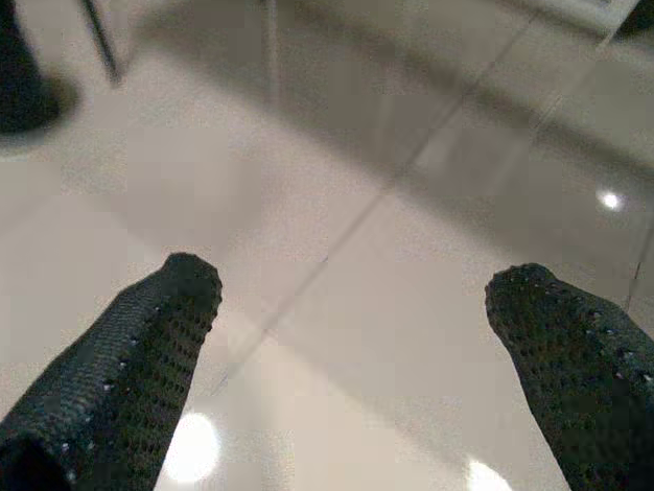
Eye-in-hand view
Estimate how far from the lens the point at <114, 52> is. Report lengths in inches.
41.2 inches.
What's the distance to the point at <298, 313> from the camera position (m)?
0.741 meters.
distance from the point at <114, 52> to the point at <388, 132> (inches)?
28.1 inches.
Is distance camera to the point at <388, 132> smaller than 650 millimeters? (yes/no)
No.
